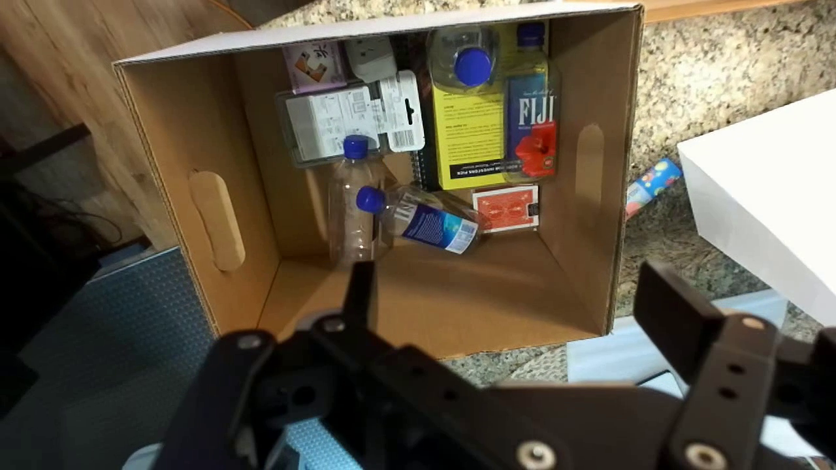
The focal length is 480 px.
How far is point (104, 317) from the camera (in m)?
1.71
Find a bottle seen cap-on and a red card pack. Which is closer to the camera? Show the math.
Bottle seen cap-on: at (461, 61), depth ≈ 39.3 cm
Red card pack: at (507, 209), depth ≈ 67.8 cm
Comparison: 39.3 < 67.8
Closer: bottle seen cap-on
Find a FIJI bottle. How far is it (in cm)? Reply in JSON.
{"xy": [531, 124], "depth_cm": 53.5}
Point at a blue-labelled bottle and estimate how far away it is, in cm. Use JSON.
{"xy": [430, 224], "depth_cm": 63.0}
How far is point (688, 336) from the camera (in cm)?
13.1
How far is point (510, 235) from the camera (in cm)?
70.1
